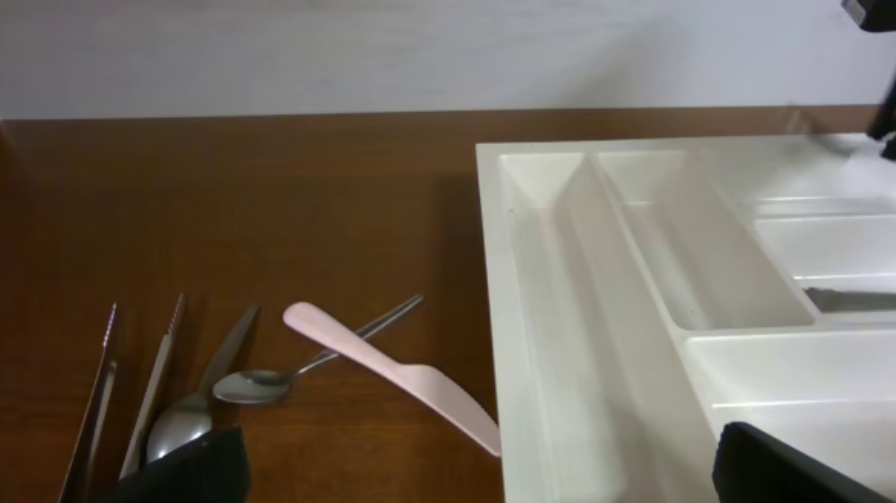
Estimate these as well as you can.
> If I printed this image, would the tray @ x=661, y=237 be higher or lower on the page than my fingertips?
Higher.
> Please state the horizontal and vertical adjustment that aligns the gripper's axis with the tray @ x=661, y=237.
Right 0.142 m; down 0.076 m.
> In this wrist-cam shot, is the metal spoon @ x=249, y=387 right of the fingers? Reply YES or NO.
NO.
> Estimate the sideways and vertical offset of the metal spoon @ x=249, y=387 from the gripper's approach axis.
Left 0.132 m; down 0.107 m.
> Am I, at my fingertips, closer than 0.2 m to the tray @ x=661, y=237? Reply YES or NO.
NO.
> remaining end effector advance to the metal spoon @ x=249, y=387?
0.151 m.
